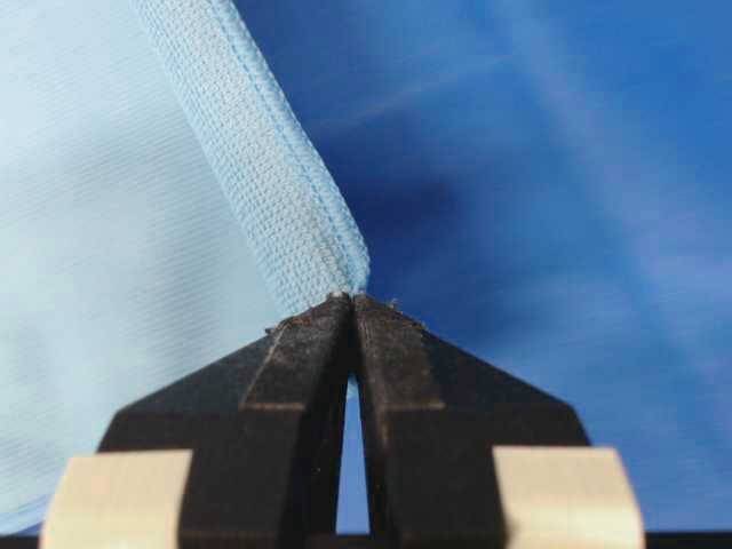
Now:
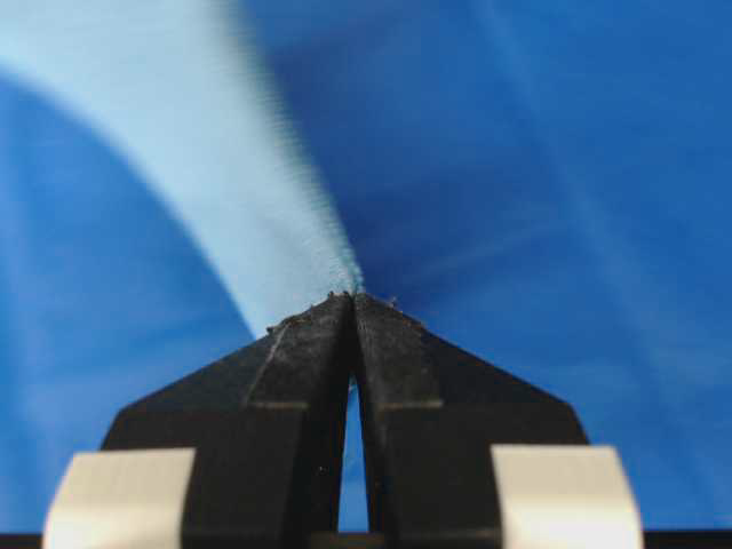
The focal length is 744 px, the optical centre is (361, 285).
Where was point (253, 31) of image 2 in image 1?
out of view
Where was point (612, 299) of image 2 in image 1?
[595, 165]
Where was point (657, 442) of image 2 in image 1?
[656, 389]
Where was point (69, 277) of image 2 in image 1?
out of view
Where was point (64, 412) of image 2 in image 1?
out of view
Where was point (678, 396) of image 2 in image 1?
[692, 317]
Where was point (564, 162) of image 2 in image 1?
out of view
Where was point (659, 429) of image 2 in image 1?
[660, 369]
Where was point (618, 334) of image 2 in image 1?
[602, 222]
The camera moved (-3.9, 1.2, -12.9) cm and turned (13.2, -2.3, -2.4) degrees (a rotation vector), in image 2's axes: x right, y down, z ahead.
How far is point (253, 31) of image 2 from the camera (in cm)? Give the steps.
Same point in image 1: out of view, so can't triangulate
Depth ≈ 41.8 cm
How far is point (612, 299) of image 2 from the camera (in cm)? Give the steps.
Same point in image 1: (595, 165)
Lens distortion: small
With the camera's turn undone = (595, 165) rotated by (-13.2, 2.3, 2.4) degrees = (627, 348)
Parallax in y = 348 − 299 = 49 px
Pixels from centre = 348 − 285 = 63 px
Depth = (focal length × move down − pixels from centre × move ahead) / parallax = (744 × 1.2 − 63 × (-12.9)) / 49 = (892.8 − (-812.7)) / 49 = 1705.5 / 49 = 34.8 cm
